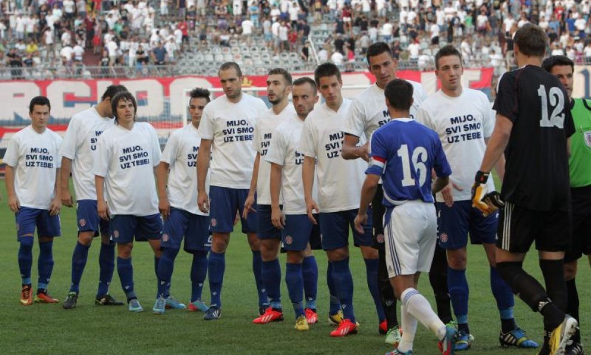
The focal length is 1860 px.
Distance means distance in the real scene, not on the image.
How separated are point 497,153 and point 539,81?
0.56 meters

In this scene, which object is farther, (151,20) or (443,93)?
(151,20)

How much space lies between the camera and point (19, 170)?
67.4 feet

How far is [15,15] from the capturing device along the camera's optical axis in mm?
71730

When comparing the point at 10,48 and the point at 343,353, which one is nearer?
the point at 343,353

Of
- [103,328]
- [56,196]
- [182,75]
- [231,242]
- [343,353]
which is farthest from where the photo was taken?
[182,75]

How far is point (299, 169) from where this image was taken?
54.4ft

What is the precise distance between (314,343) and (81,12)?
59.5 meters

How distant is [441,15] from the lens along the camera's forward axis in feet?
238

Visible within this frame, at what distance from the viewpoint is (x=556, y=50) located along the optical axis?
210 ft

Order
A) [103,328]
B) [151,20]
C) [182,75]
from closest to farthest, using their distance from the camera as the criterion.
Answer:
1. [103,328]
2. [182,75]
3. [151,20]

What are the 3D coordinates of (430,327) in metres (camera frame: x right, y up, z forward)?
(0.89, -0.99, 12.31)

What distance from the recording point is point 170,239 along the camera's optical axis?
18639 millimetres

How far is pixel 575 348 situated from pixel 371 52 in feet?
11.0

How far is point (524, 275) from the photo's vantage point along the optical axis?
12.3 m

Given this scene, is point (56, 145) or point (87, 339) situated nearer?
point (87, 339)

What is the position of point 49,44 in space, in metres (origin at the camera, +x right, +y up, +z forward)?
(-9.18, 4.98, 69.39)

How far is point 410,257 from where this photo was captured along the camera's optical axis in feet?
42.3

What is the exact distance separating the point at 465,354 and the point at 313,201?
2.66 m

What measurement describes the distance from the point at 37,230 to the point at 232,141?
11.0 feet

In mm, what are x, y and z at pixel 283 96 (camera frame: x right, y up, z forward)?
(-115, 763, 17437)

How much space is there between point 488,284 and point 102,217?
461 centimetres

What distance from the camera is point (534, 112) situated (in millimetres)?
12165
